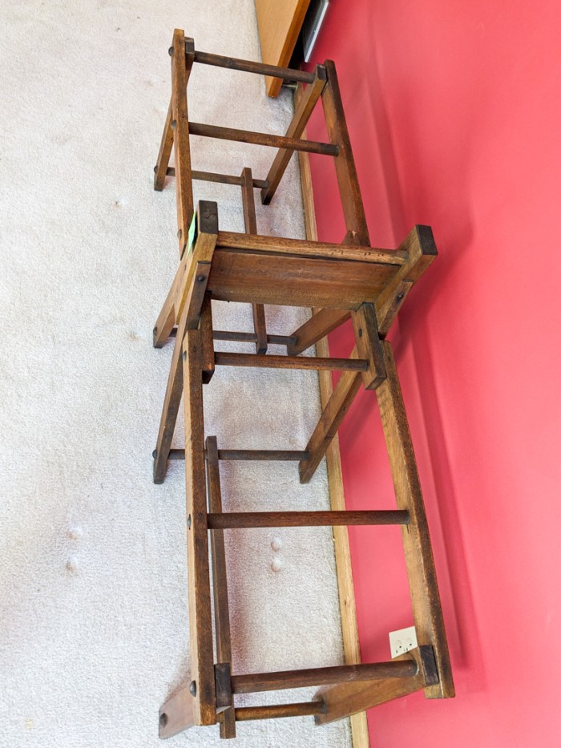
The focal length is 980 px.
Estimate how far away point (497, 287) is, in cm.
184.8
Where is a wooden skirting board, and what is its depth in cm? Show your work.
Pixel: (332, 479)
Opposite edges: (299, 84), (361, 743)
Size in pixels = sqrt((361 - 299)^2 + (743 - 84)^2) = 662 px
Actual size ≈ 162.2 cm
Depth = focal length * actual size / size in pixels = 980 * 162.2 / 662 = 240.1 cm
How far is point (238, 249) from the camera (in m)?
1.84
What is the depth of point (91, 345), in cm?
249.0
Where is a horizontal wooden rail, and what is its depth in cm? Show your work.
Pixel: (304, 519)
Opposite edges: (208, 520), (409, 517)
Size in pixels = sqrt((409 - 208)^2 + (520 - 517)^2) = 201 px
Actual size ≈ 38.0 cm
Depth = focal length * actual size / size in pixels = 980 * 38.0 / 201 = 185.3 cm
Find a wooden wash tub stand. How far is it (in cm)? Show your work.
Pixel: (365, 365)
Opposite edges: (255, 62), (317, 721)
Size in pixels = sqrt((317 - 255)^2 + (721 - 62)^2) = 662 px
Actual size ≈ 131.0 cm
Depth = focal length * actual size / size in pixels = 980 * 131.0 / 662 = 193.9 cm
